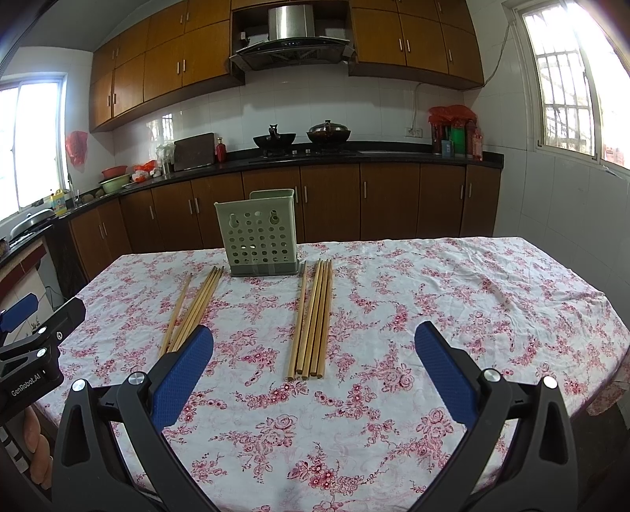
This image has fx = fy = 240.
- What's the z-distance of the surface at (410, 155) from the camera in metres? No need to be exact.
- 1.5 meters
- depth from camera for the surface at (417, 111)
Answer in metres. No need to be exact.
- 1.7 meters
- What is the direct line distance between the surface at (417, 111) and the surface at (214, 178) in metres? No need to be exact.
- 1.8 meters
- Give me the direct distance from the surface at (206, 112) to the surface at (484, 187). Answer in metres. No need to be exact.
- 2.4 meters
